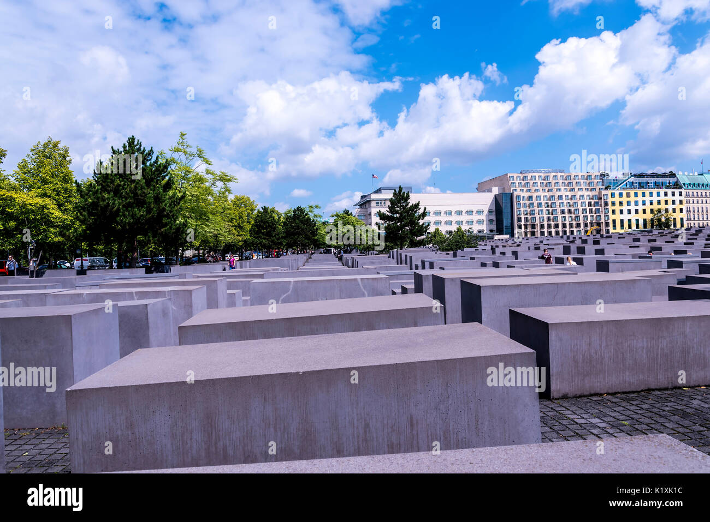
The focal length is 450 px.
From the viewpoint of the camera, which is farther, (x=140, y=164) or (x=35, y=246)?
(x=35, y=246)

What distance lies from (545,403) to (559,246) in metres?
28.9

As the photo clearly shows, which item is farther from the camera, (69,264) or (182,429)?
(69,264)

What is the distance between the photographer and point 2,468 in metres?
3.13

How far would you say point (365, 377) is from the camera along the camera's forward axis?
392cm

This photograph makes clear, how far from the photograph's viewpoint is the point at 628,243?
3422 centimetres

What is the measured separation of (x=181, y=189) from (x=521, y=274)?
30312 millimetres

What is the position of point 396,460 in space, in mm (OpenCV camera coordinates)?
(222, 1060, 2400)

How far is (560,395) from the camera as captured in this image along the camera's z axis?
5766 mm

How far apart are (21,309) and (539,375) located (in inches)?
305

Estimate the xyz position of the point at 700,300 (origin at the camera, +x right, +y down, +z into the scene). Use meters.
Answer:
(5.48, 0.63, 7.15)

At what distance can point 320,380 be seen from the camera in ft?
12.7

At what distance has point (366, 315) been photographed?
687 centimetres

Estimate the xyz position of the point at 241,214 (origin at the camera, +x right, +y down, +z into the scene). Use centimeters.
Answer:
(-1540, -628, 6103)

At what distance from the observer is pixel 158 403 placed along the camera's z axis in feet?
12.1

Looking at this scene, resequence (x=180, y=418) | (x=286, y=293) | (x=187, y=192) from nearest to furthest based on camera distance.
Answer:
(x=180, y=418), (x=286, y=293), (x=187, y=192)

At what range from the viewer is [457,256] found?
91.6ft

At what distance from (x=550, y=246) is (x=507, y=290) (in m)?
29.0

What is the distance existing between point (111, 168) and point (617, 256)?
27587 mm

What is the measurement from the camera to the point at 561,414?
527 cm

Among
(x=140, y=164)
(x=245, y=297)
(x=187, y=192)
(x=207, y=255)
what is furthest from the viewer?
(x=207, y=255)

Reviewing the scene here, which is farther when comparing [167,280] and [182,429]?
[167,280]
